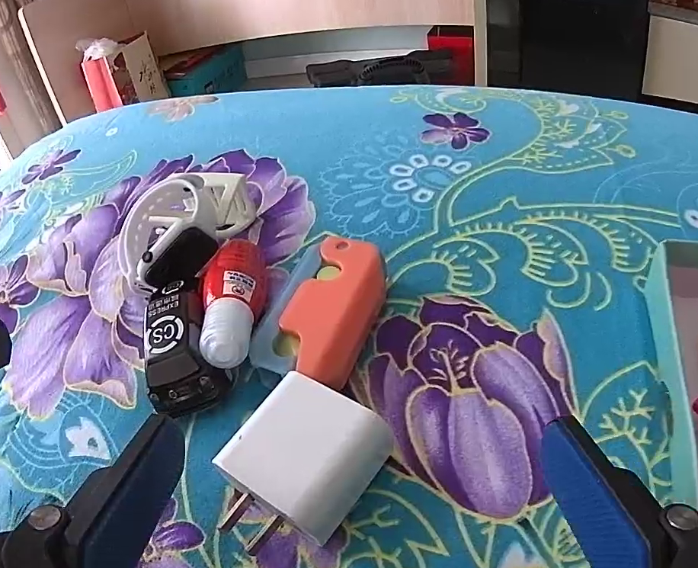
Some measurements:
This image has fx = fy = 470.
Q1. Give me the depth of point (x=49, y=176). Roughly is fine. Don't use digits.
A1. fourteen inches

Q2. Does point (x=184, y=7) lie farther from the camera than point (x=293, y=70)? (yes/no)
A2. no

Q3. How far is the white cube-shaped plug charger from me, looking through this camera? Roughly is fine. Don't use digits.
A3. five inches

